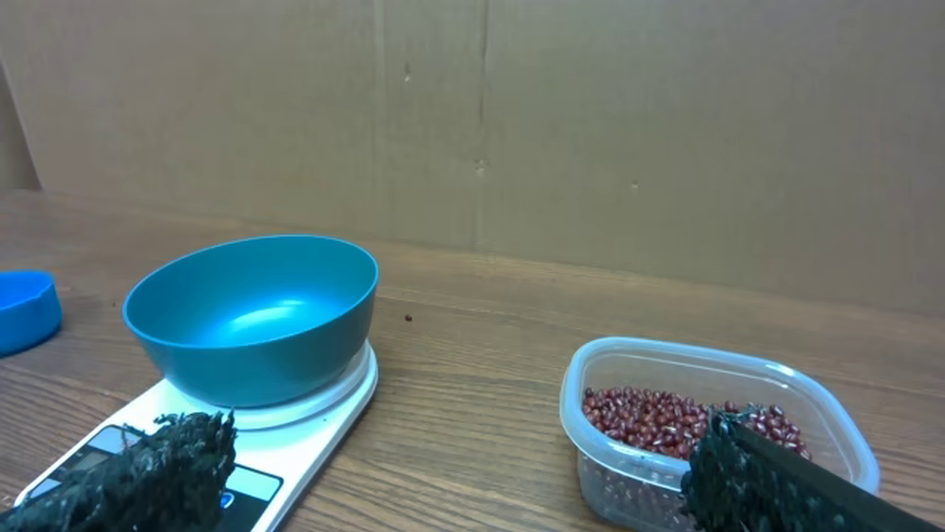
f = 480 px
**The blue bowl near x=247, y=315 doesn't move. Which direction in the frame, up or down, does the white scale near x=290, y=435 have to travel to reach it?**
Up.

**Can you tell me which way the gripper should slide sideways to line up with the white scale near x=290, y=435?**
Left.

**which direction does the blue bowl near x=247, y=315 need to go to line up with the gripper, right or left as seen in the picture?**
Right.

